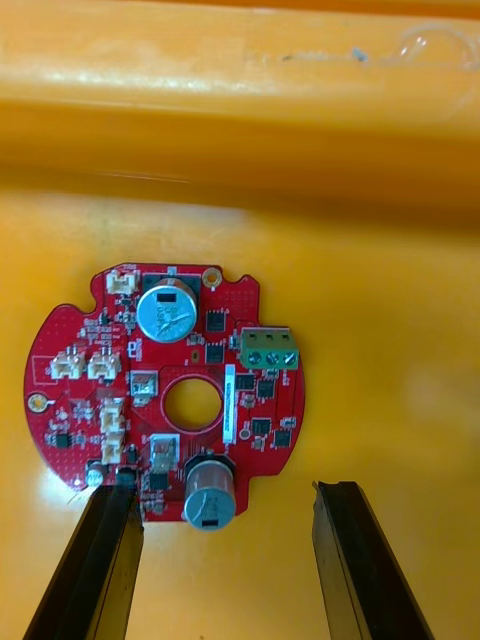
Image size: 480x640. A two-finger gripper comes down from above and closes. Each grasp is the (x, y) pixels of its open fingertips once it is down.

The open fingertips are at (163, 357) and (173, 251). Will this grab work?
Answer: Yes

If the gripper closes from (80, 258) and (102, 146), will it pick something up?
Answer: No

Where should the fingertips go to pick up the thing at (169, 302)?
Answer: [[118, 270], [223, 340]]

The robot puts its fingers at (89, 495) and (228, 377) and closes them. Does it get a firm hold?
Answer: No

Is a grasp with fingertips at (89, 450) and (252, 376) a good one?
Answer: No

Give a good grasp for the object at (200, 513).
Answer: [[152, 484], [265, 489]]

